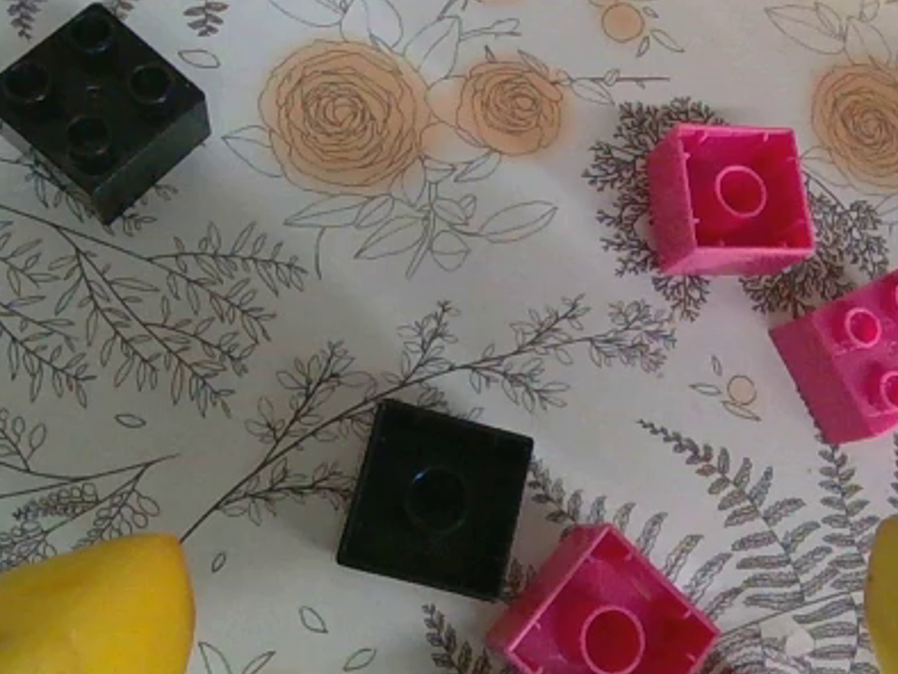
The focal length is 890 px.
Q1. Using pixel coordinates with the origin at the top-left corner, does the black lego located at (434, 497) have a larger x value than the pink lego located at (605, 638)?
A1. No.

Q2. In a horizontally flipped copy of this photo, which side of the pink lego located at (605, 638) would the black lego located at (434, 497) be on: left or right?
A2. Right.

